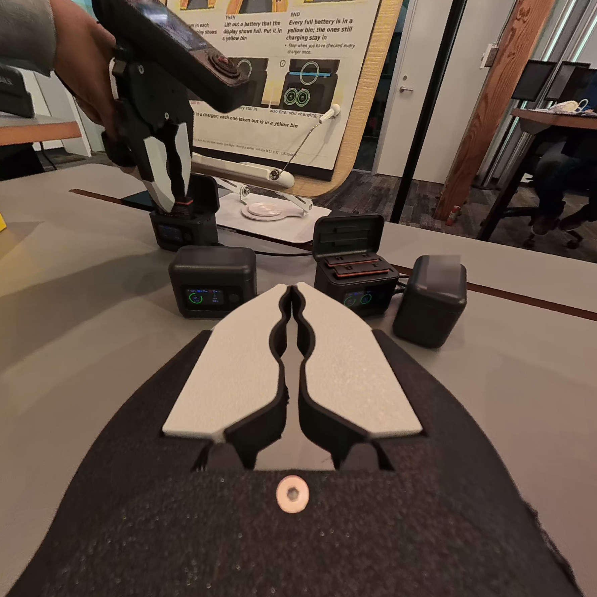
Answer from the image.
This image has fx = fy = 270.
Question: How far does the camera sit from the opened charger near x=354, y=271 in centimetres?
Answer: 25.4 cm

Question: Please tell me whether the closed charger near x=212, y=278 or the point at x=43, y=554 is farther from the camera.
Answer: the closed charger near x=212, y=278

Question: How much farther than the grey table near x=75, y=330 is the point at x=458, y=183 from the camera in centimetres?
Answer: 198.5 cm

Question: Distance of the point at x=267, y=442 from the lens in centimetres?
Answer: 7.3 cm

